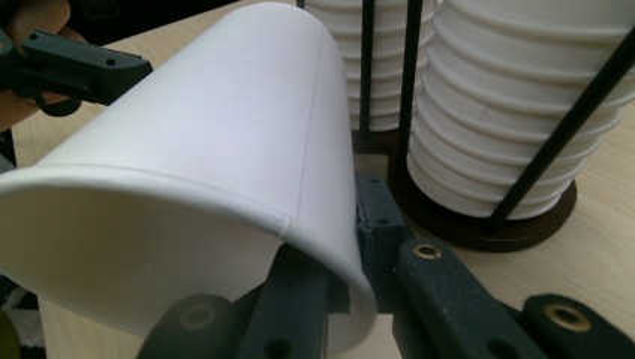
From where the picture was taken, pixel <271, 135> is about 2.4 inches away.
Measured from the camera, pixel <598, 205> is 7.5 inches away.
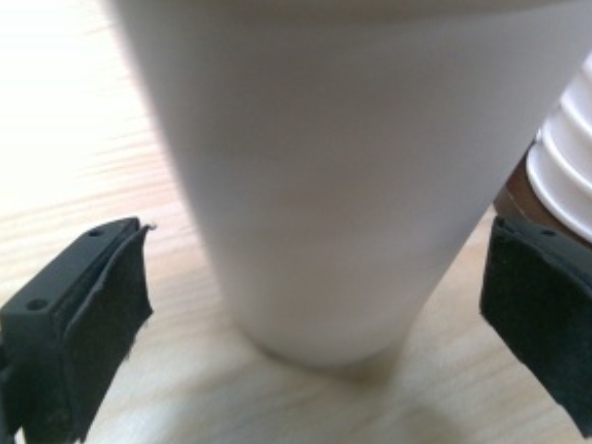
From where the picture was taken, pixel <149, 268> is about 6.0 inches away.
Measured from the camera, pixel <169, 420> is 4.6 inches away.
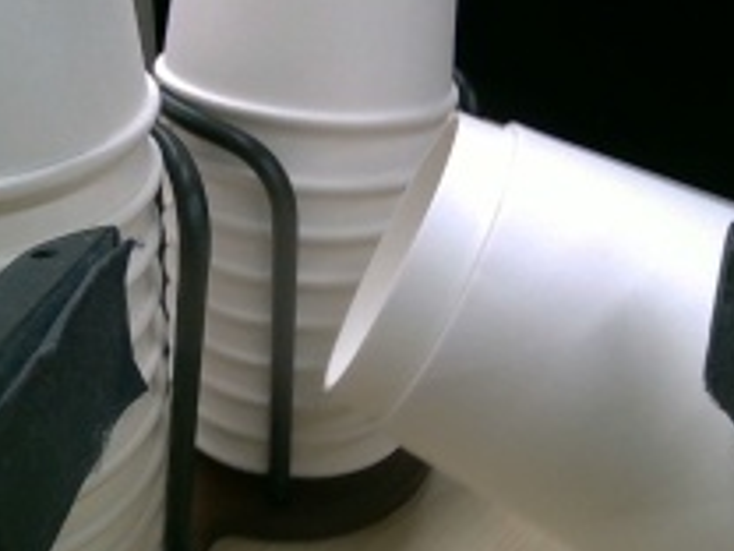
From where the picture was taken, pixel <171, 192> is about 6.7 inches away.
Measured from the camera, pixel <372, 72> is 7.4 inches away.
